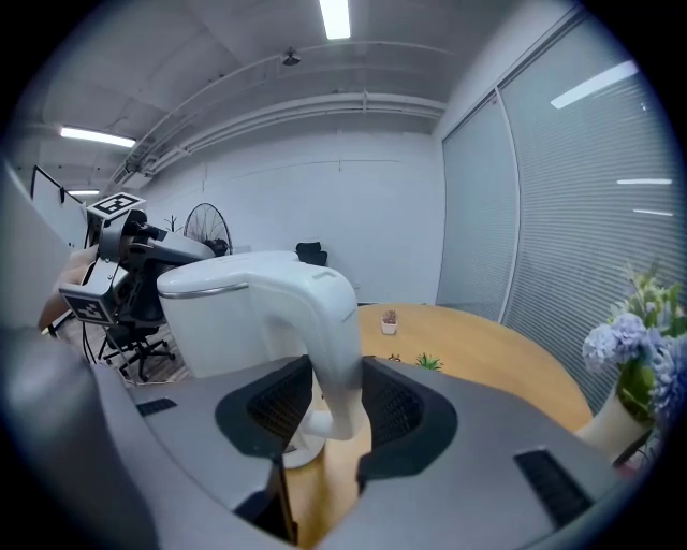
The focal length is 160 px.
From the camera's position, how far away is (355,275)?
230.0 cm

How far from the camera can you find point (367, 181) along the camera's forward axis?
1.999m

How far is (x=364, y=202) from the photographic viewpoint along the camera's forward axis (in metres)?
2.063

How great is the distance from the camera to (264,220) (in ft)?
7.346

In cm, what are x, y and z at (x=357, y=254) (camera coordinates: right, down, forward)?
(21.5, -30.3, 222.0)

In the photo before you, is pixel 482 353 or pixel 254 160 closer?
pixel 482 353

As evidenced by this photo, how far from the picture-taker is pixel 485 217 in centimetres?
109.4

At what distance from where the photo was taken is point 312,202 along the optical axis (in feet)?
7.005

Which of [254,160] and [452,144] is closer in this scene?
[452,144]

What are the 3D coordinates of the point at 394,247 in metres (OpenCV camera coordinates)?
(0.700, -0.382, 2.109)

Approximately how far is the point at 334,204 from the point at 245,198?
1.442 meters

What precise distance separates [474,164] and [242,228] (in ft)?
10.169

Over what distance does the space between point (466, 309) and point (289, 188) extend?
2675 mm

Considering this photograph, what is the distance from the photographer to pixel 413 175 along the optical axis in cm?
188.5

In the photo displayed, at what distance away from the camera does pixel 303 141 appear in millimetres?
1957

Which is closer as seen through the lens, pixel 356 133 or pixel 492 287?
pixel 492 287

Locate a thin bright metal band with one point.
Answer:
(207, 292)

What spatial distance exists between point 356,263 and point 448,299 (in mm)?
1268
